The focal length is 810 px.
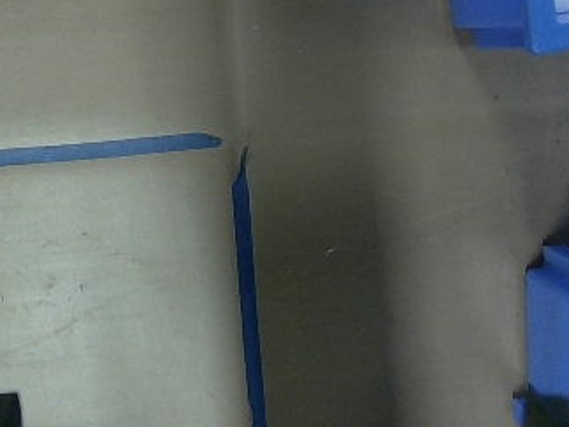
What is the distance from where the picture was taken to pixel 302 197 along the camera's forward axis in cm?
49.4

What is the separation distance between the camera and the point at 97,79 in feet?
1.529

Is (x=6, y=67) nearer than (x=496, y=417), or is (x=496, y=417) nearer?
(x=6, y=67)

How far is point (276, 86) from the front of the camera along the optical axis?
0.479 m

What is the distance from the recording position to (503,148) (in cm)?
50.1

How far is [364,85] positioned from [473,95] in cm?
6.5

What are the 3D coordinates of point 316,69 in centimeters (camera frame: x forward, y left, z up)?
(47.9, -1.9, 8.5)

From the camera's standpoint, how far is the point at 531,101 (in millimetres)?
497

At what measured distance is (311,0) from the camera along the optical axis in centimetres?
47.1

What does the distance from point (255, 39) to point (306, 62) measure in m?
0.033

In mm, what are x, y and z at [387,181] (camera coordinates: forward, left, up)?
(498, -61, 19)

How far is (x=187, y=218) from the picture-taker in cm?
48.9

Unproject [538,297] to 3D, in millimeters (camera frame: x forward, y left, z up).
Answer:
(500, -147, -48)

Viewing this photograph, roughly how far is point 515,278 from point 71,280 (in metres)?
0.271

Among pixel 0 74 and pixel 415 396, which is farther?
pixel 415 396

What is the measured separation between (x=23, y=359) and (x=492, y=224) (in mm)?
298

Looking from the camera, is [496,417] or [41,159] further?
[496,417]

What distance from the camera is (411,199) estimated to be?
50.1 centimetres

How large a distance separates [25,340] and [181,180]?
139 mm

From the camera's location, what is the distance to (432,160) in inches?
19.61

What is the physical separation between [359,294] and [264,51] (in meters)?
0.159
